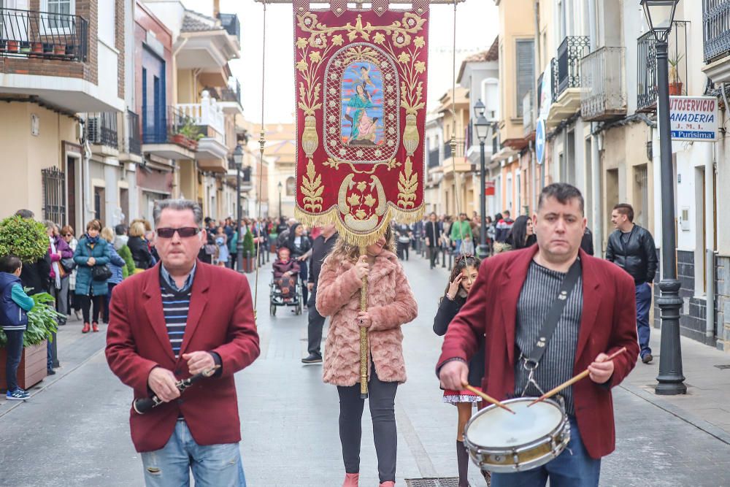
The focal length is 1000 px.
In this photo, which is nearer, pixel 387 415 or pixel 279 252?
pixel 387 415

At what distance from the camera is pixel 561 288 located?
3955mm

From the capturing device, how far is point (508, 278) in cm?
403

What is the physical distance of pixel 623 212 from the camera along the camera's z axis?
11.7 m

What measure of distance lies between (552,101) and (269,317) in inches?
377

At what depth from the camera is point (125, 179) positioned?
89.2 feet

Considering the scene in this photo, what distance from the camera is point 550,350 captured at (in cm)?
392

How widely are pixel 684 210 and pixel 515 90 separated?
19.1 metres

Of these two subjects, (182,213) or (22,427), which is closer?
(182,213)

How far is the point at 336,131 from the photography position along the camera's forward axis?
736 centimetres

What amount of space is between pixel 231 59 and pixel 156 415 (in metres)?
37.3

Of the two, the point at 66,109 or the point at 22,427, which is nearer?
the point at 22,427

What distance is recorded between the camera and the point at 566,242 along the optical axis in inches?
155

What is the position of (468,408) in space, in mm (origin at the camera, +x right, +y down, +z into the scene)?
(654, 1045, 6312)

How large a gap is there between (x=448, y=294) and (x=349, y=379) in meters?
0.87

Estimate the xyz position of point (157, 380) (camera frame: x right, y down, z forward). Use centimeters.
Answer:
(-81, 53, 388)

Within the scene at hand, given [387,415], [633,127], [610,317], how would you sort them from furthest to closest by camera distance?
[633,127] → [387,415] → [610,317]

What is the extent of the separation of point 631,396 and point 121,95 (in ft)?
53.2

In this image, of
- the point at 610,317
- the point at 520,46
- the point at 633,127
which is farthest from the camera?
the point at 520,46

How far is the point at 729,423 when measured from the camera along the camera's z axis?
836 cm

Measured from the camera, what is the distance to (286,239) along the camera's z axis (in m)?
19.8

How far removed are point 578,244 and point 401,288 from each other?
2.58m

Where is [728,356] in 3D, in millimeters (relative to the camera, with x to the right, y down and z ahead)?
(4562, 1419, 12492)
